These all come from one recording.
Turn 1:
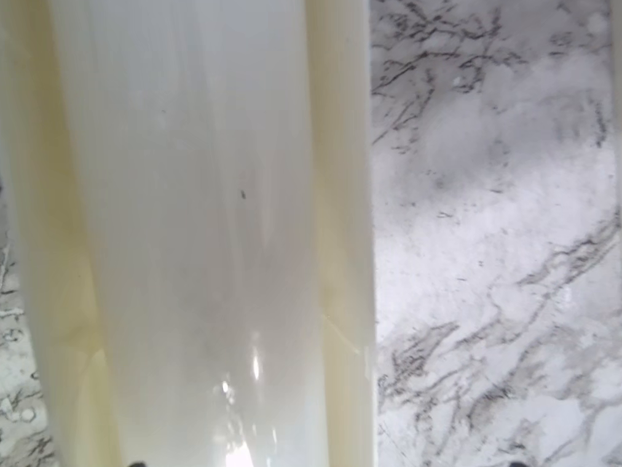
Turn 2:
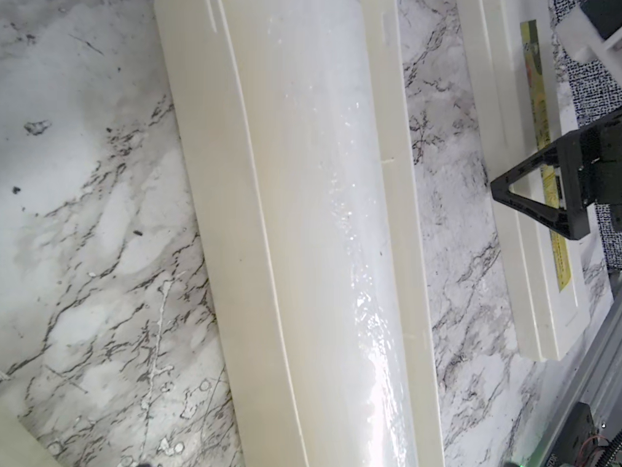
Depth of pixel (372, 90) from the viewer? 7.3 inches
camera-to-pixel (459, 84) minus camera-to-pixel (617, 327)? -7.9 inches
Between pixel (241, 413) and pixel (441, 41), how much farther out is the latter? 4.1 inches
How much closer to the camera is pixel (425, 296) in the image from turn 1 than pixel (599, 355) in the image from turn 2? 11.6 inches
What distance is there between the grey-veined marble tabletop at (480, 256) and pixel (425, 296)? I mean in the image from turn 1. 1.3 inches
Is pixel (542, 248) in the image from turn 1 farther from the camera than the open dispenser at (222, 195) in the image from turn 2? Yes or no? yes
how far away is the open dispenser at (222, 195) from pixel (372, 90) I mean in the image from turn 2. 3.1 inches
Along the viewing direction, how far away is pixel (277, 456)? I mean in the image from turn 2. 7.0 inches
